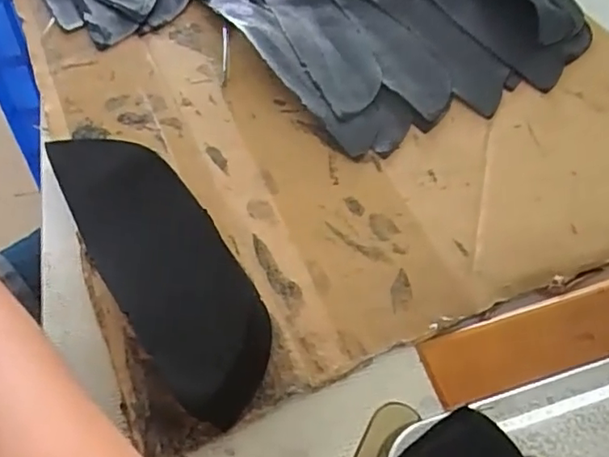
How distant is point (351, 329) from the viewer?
0.245m

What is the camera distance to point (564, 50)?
0.371 meters

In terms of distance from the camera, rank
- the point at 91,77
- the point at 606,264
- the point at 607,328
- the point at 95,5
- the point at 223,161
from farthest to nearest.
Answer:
the point at 95,5 → the point at 91,77 → the point at 223,161 → the point at 606,264 → the point at 607,328

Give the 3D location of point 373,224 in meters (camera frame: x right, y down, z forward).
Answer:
(0.033, -0.002, 0.279)

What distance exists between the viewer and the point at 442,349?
0.245 metres

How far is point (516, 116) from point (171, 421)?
24.4cm

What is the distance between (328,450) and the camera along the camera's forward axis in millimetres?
219

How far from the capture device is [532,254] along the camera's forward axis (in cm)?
27.1

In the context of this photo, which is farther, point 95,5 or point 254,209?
point 95,5

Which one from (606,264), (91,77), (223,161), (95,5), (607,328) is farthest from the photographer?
(95,5)

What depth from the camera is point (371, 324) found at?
246 mm

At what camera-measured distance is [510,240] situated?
27.6cm

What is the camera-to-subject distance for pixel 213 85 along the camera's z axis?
342 mm

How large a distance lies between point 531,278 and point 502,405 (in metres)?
0.066

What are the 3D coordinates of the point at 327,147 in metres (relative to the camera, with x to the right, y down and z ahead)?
(0.012, -0.043, 0.310)

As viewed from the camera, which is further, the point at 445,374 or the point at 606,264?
the point at 606,264

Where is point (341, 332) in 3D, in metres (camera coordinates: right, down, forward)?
(0.015, 0.043, 0.244)

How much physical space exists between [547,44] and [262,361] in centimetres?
27.7

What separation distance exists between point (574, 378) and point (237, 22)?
259 millimetres

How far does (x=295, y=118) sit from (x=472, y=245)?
0.394 feet

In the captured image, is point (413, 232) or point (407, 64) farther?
point (407, 64)

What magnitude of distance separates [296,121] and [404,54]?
0.292ft

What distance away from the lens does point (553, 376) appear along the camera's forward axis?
0.228 meters
